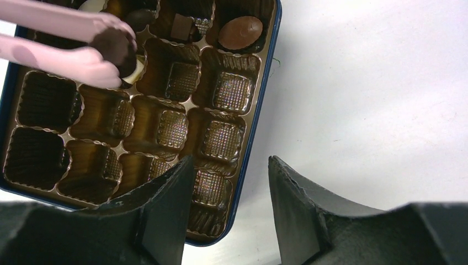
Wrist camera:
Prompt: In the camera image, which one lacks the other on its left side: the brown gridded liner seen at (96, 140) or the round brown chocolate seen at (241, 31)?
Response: the brown gridded liner

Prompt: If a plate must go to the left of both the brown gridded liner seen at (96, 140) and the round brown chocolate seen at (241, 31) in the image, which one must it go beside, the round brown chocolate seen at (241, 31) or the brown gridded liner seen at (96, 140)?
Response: the brown gridded liner

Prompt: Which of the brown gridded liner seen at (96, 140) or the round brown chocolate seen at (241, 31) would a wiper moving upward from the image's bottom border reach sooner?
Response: the brown gridded liner

